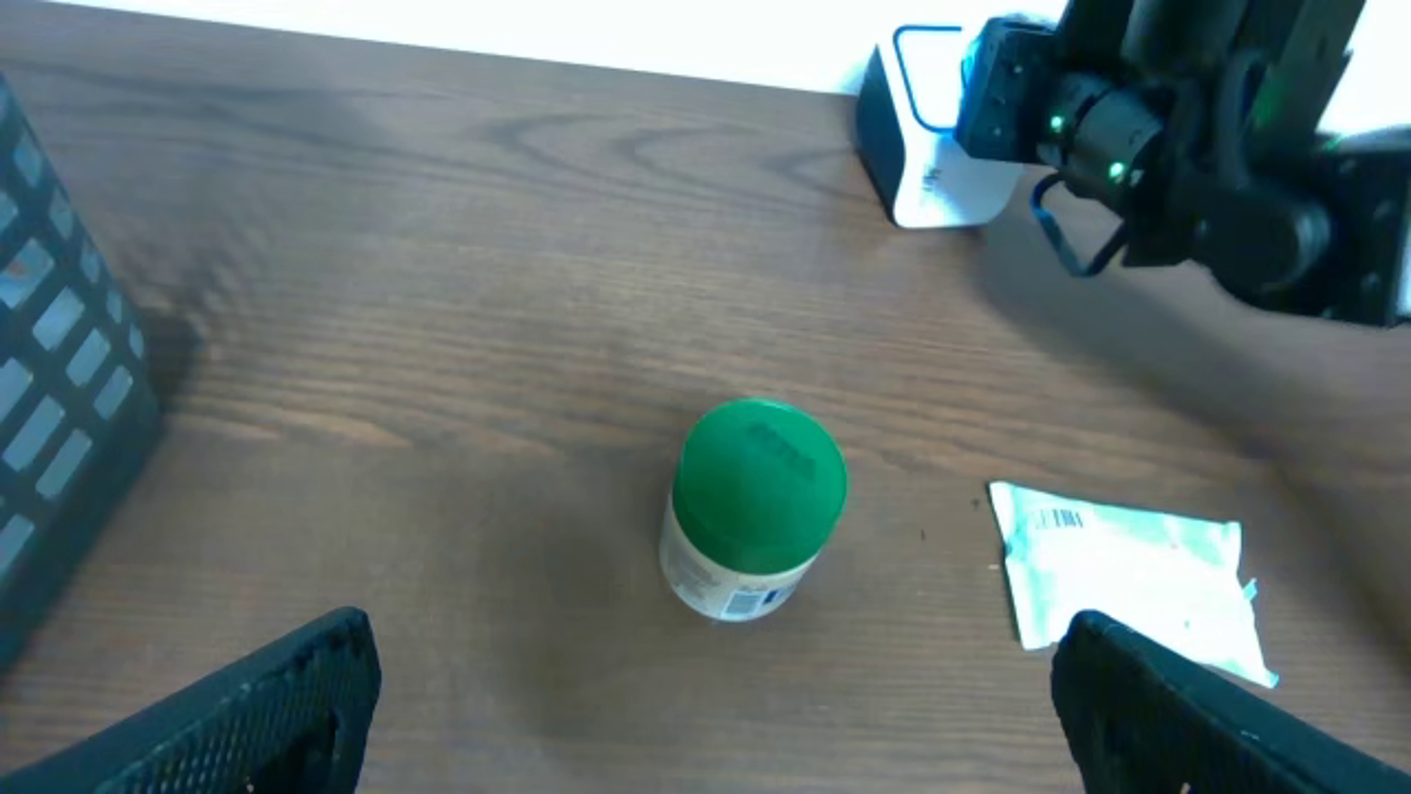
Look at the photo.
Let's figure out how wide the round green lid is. Approx. 6.3 centimetres.
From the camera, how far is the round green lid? Approx. 27.0 centimetres.
